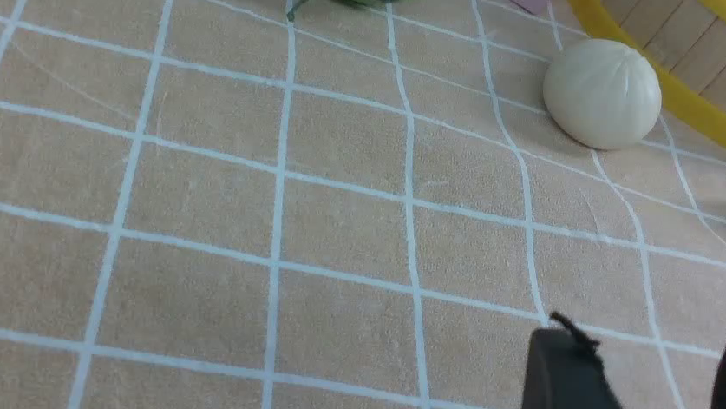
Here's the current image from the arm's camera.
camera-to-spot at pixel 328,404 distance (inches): 9
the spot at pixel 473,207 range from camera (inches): 12
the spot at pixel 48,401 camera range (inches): 7
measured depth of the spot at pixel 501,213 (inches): 12
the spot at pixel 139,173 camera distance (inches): 10
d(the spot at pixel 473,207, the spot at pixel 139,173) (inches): 5
